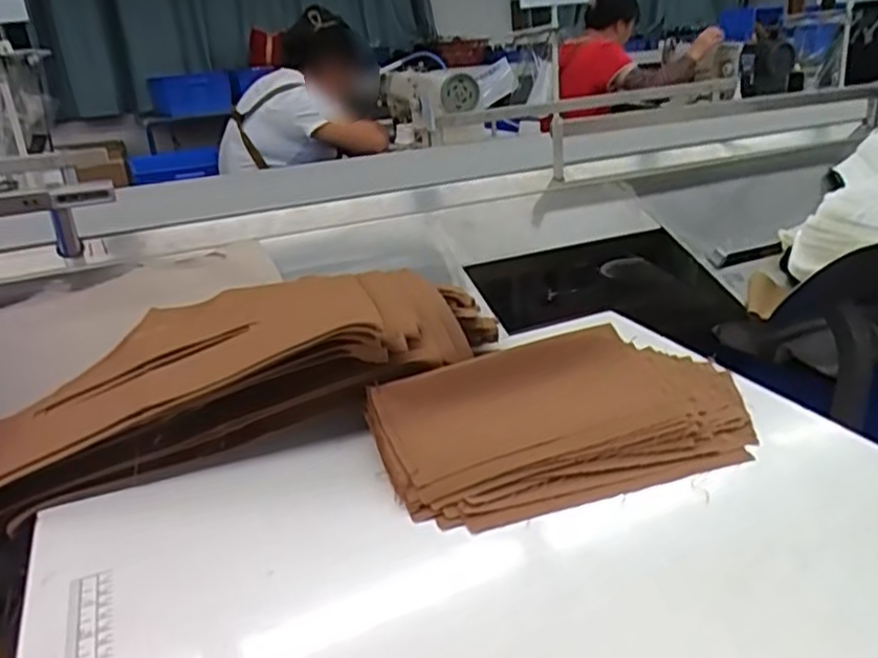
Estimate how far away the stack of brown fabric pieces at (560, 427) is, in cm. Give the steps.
Endpoints: (384, 469), (730, 378)
Actual span: about 25.9 cm
Span in the image = sqrt((730 - 384)^2 + (469 - 378)^2) = 358 px
Focal length: about 700 px
Depth = focal length * actual span / span in the image = 700 * 25.9 / 358 = 50.6 cm
